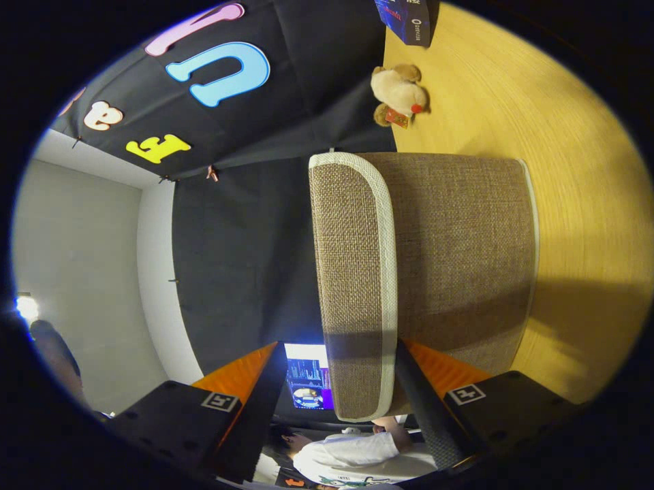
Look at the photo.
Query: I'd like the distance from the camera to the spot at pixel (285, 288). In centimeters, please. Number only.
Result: 112.3
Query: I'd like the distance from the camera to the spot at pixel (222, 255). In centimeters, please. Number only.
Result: 126.4
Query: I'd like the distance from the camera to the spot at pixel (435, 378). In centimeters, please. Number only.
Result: 7.9
